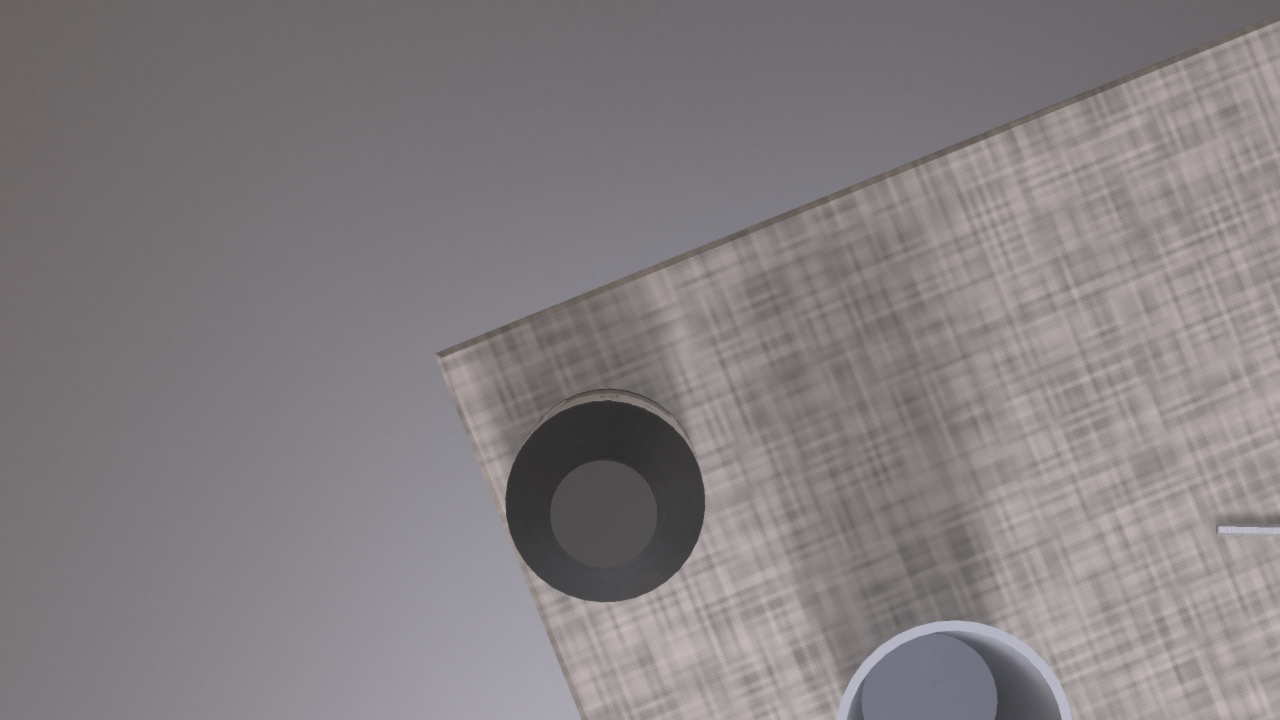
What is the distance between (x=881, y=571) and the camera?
4.467 ft

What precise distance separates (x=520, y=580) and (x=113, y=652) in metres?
0.201

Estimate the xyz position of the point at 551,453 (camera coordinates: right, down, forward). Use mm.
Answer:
(-25, 27, 1224)

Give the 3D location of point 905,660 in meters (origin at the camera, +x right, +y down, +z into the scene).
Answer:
(0.085, 0.096, 1.358)

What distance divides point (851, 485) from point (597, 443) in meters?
0.165

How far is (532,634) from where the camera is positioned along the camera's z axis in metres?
2.069

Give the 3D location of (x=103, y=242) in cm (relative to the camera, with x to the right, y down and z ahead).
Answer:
(-26.1, -5.7, 206.4)

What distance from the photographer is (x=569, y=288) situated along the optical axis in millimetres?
2064

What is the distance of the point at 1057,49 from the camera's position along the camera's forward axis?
6.762 feet

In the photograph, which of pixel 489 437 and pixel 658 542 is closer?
pixel 658 542

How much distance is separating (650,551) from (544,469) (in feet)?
0.127

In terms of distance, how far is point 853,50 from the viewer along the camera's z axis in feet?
6.762

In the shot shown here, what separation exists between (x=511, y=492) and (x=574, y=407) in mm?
31

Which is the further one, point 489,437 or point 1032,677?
point 489,437

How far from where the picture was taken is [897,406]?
1.360 m

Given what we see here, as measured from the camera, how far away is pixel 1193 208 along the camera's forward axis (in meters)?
1.358

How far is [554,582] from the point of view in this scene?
1237 mm

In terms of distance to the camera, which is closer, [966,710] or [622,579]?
[622,579]

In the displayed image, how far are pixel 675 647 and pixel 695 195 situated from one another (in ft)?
2.369

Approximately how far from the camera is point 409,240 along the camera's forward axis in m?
2.064

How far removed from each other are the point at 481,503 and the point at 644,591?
83.1 cm
